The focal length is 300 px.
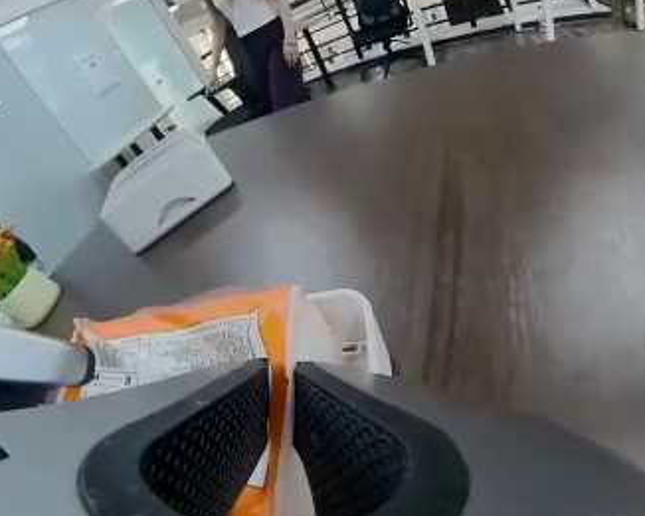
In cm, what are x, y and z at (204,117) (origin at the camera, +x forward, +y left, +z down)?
(332.7, 147.8, -177.7)

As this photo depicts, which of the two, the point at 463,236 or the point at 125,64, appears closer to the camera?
the point at 463,236

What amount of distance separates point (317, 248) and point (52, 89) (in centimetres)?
316.2

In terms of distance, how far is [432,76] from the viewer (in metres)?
0.416

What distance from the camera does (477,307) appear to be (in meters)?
0.175

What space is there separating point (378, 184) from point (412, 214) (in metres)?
0.061

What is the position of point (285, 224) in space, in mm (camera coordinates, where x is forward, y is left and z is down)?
(312, 38, -35)

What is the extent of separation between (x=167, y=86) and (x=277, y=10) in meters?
2.465

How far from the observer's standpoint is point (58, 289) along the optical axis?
43.2 cm

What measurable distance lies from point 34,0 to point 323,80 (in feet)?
10.382

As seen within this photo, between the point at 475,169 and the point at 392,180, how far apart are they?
3.09 inches

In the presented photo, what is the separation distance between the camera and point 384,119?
38.0 cm

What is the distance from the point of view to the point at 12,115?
1509 millimetres

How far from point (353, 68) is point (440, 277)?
134.18 inches

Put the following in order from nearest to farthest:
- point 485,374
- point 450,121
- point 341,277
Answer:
point 485,374, point 341,277, point 450,121

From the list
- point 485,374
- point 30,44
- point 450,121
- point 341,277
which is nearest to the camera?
point 485,374

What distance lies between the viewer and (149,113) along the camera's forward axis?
265.2 centimetres

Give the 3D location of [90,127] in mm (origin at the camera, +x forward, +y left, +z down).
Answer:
(2120, 2170, -1186)

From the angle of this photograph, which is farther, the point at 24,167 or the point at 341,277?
the point at 24,167

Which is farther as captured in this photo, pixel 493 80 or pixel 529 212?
pixel 493 80

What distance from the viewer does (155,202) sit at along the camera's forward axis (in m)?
0.383

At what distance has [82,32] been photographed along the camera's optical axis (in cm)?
185.6

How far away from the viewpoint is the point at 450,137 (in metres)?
0.297
